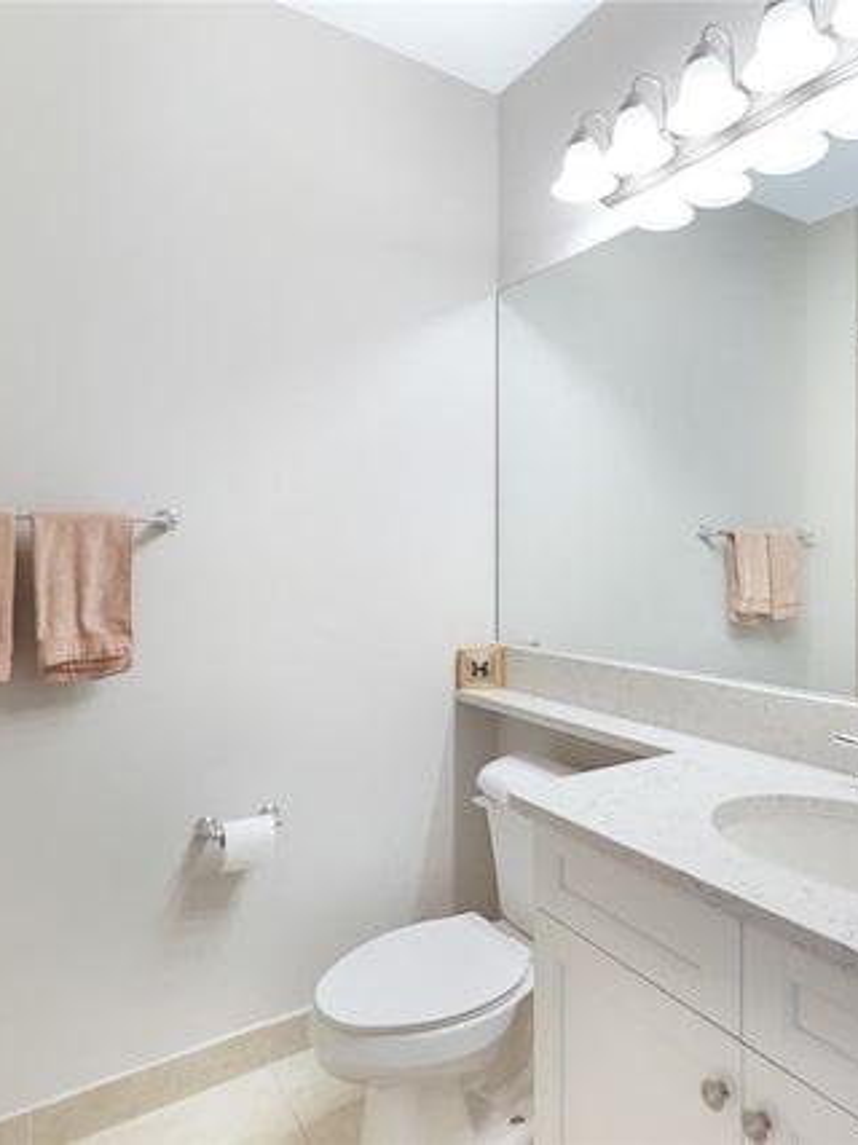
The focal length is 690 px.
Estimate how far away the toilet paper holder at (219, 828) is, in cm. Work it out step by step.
Endpoints: (193, 836), (282, 818)
Actual span: about 20.6 cm
Apparent span = sqrt((282 - 193)^2 + (836 - 818)^2) = 91 px
Distance from the camera = focal length * actual span / apparent span = 690 * 20.6 / 91 = 156.2 cm
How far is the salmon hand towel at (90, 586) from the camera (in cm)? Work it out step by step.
Endpoints: (83, 511), (83, 680)
Actual span: about 33.8 cm
Apparent span = 680 - 511 = 169 px
Distance from the camera = focal length * actual span / apparent span = 690 * 33.8 / 169 = 138.0 cm
